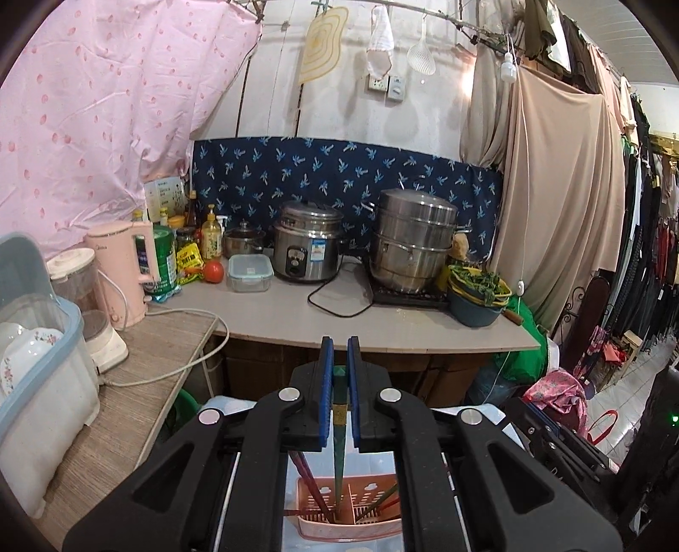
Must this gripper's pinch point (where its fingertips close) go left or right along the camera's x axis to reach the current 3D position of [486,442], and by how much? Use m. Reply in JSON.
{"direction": "right", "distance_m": 0.039}

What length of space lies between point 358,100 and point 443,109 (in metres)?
0.429

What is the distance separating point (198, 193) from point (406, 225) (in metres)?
0.920

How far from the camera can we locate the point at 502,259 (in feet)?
3.473

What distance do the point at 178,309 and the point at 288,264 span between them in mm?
399

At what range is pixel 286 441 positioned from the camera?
6.5cm

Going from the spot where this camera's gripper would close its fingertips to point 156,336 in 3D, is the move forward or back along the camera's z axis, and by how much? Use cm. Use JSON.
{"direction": "forward", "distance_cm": 36.1}

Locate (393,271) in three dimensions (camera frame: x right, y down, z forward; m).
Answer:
(0.174, -0.014, 0.845)

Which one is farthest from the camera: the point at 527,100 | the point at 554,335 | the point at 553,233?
the point at 554,335

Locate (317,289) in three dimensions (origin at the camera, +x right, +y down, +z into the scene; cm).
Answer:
(-7.7, 4.8, 89.4)

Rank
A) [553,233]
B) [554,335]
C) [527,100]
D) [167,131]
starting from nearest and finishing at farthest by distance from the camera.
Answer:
[167,131] < [527,100] < [553,233] < [554,335]

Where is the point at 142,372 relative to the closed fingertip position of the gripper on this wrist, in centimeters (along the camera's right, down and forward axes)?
(-39.4, 15.9, 25.3)

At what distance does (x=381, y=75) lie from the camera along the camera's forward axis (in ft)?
2.546

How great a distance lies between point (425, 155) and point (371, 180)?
10.65 inches

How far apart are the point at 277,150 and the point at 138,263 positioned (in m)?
0.717

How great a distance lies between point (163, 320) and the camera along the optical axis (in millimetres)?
549

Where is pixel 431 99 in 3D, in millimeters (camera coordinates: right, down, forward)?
(449, -864, 1010)

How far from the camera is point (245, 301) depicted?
759 millimetres

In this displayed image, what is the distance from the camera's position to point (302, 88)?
0.968 m

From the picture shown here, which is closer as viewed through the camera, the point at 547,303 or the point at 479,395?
the point at 479,395

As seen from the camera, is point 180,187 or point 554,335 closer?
point 180,187

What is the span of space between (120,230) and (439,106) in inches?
53.80

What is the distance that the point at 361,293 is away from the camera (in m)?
0.920

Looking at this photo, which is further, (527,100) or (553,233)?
(553,233)

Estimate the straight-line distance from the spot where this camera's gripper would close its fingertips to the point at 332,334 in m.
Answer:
0.561

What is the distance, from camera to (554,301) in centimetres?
105.3

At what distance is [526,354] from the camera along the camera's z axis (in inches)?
32.99
